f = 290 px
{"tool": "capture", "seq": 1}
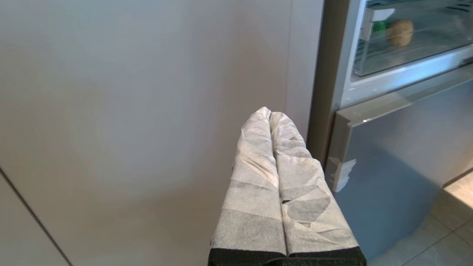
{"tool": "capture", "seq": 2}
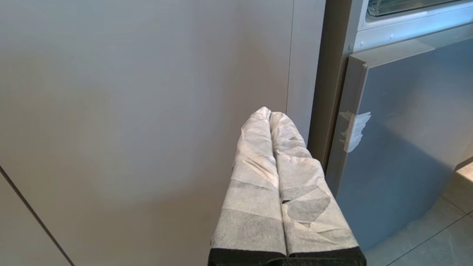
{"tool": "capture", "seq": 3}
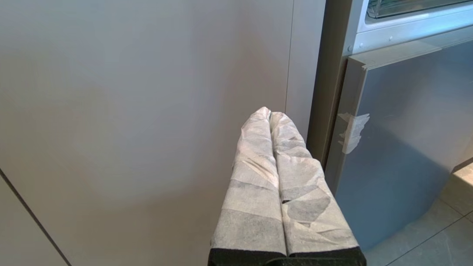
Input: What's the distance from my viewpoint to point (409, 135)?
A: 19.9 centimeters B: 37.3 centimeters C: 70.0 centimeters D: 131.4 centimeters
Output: C
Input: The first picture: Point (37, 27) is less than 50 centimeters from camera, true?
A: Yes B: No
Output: A
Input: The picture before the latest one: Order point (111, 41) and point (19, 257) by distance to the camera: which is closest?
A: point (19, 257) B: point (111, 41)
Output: B
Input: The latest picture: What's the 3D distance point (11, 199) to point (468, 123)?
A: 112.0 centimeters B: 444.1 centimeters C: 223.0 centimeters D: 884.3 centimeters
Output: A
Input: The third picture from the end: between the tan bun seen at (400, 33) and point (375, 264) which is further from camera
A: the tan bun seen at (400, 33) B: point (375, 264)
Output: B
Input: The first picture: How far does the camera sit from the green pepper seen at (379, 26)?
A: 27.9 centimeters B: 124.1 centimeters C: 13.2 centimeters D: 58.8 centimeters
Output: D
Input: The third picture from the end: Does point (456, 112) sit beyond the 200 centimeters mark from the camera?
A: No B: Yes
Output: A
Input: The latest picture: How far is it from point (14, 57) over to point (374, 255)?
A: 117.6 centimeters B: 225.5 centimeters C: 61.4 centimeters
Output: A
